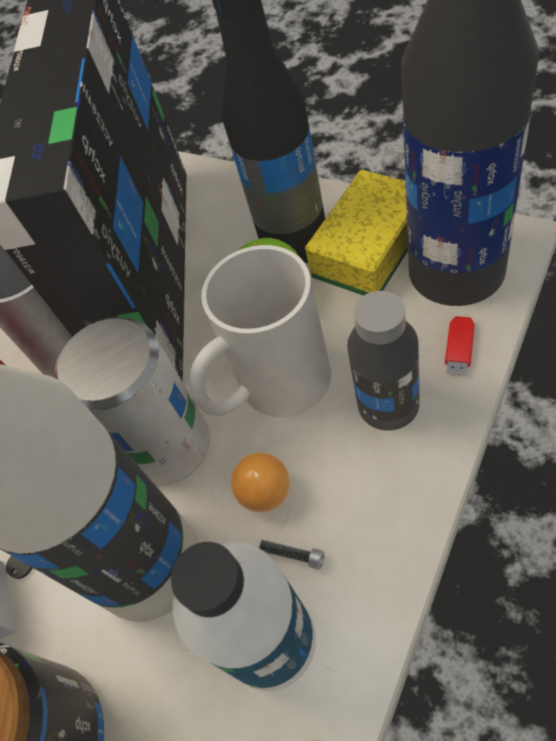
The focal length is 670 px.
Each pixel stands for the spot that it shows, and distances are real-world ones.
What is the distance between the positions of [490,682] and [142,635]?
2.316 feet

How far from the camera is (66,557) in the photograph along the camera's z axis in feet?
1.06

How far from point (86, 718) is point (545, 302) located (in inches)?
44.40

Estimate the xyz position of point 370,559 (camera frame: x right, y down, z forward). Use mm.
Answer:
(59, 121, 429)

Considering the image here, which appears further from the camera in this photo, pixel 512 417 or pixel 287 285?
pixel 512 417

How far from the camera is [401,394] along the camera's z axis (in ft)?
1.43

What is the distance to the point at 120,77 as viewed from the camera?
487 mm

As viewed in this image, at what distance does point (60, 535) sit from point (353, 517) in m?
0.21

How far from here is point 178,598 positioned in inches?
11.37

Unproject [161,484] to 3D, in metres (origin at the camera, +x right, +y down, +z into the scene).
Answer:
(-0.083, 0.081, 0.479)

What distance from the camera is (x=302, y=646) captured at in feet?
1.22

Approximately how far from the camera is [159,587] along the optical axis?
402 mm

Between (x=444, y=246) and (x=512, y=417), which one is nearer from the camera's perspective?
(x=444, y=246)

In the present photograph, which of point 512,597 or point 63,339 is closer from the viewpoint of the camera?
point 63,339

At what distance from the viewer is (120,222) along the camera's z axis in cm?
43.7

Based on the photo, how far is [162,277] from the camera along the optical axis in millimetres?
517

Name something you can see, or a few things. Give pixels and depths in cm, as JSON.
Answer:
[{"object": "bolt", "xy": [295, 553], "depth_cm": 43.0}, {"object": "sponge", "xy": [362, 235], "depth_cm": 52.6}]

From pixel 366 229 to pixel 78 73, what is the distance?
23.6 cm
